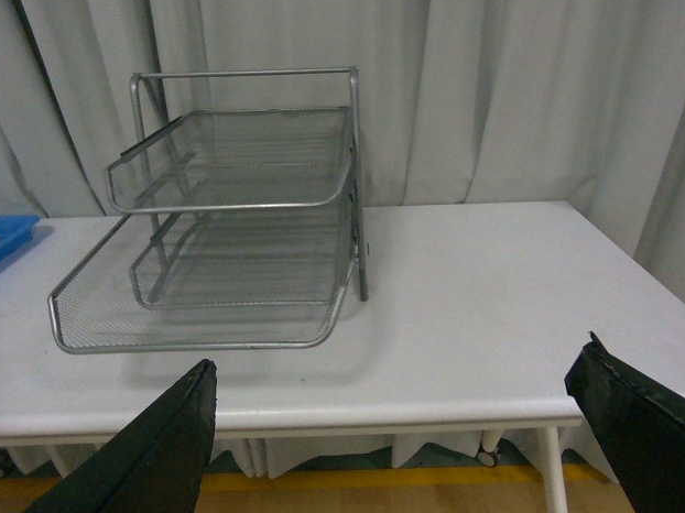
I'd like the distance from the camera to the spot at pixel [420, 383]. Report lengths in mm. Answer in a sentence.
The spot at pixel [420, 383] has a depth from the camera of 444mm.
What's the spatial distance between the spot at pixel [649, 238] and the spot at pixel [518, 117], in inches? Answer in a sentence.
Between the spot at pixel [649, 238] and the spot at pixel [518, 117], the distance is 14.5in.
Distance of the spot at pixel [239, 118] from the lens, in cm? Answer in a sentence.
Seen from the camera, the spot at pixel [239, 118] lies at a depth of 69.3cm.
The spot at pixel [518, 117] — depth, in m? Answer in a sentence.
The z-distance from the camera to the spot at pixel [518, 117] is 0.704m.
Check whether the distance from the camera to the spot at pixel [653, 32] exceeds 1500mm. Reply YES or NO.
NO
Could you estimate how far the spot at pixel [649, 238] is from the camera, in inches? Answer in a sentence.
From the viewpoint of this photo, the spot at pixel [649, 238] is 32.2in away.
